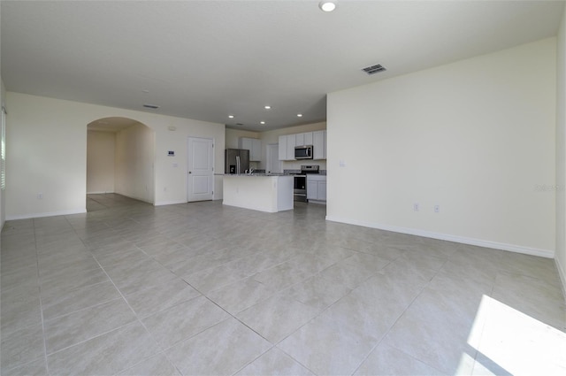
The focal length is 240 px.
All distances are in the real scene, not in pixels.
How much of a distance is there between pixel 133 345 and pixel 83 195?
582 cm

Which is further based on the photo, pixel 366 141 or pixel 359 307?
pixel 366 141

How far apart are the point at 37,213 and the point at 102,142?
5846 mm

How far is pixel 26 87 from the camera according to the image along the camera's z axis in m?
4.52

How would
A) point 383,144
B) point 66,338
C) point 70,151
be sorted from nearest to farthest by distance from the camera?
point 66,338
point 383,144
point 70,151

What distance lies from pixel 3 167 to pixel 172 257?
3.82 m

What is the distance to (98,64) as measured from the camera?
11.7 feet

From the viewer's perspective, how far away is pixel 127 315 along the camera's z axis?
169cm

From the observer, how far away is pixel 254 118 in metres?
7.23

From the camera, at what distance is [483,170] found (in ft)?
10.8

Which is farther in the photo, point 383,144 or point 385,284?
point 383,144

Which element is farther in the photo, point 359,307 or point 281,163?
point 281,163

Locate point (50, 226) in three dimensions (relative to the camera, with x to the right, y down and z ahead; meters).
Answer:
(-4.07, 0.68, 4.30)

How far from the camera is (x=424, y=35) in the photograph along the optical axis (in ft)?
9.21

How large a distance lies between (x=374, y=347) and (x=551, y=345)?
1.05 meters

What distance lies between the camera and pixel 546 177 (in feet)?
9.57

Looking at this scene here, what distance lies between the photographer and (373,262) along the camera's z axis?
8.89 feet

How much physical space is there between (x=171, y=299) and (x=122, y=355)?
0.59 m

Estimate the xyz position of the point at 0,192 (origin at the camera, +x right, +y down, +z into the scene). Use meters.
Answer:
(-4.49, 0.07, 3.89)

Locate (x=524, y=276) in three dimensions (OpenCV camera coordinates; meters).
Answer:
(2.35, 0.86, 2.38)

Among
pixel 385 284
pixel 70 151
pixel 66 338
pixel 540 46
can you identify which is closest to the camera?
pixel 66 338

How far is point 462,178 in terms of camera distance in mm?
3451

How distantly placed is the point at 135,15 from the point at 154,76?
171cm
